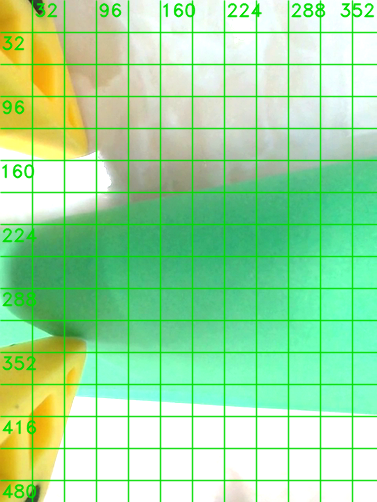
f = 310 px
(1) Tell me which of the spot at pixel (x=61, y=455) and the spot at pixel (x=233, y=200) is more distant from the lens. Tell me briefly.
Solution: The more distant is the spot at pixel (x=61, y=455).
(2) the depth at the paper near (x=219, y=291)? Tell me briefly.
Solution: I'd estimate 8.3 cm.
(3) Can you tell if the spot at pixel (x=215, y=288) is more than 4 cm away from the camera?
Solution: yes
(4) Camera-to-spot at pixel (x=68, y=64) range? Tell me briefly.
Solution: That's 8.2 cm.
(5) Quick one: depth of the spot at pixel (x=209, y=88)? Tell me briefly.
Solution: It's roughly 7.5 cm from the lens.
